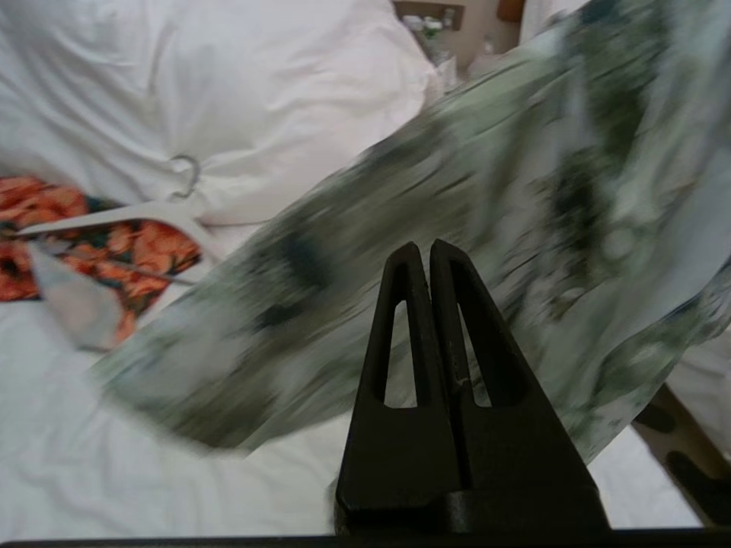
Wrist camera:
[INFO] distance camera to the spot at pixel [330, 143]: 1.006 meters
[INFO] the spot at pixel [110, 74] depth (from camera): 0.862 meters
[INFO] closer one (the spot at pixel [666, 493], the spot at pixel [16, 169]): the spot at pixel [666, 493]
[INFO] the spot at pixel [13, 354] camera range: 0.737 meters
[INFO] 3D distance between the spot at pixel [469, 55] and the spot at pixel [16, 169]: 1.534 meters
